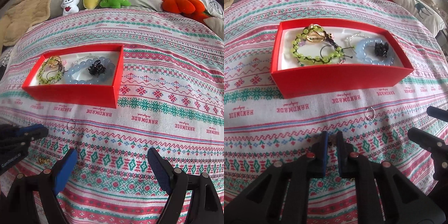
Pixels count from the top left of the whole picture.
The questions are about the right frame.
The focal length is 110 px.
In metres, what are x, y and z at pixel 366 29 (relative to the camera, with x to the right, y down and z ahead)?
(0.052, -0.136, 0.130)

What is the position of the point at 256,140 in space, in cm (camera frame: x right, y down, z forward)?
(-9.1, 3.4, 9.4)

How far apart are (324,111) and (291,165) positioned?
7.8cm

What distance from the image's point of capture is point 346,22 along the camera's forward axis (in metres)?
0.12

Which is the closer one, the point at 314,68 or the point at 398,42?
the point at 314,68

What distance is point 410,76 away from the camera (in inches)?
7.31

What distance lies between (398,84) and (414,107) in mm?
57

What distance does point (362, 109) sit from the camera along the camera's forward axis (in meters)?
0.14

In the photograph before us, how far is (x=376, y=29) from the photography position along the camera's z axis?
131 mm

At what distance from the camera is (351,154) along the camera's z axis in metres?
0.08

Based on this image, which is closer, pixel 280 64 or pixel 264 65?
pixel 280 64

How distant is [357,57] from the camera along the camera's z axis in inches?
4.58

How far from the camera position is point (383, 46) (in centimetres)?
12.5

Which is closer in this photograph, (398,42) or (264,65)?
(264,65)

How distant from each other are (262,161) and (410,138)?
18.4 centimetres

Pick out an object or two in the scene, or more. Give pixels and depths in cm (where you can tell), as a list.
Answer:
- red box (336, 80): 11.0 cm
- pale blue bead bracelet (372, 57)
- thin silver ring (370, 113)
- green bead bracelet (308, 57)

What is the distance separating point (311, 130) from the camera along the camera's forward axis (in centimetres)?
12.0

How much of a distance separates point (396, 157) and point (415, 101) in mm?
125
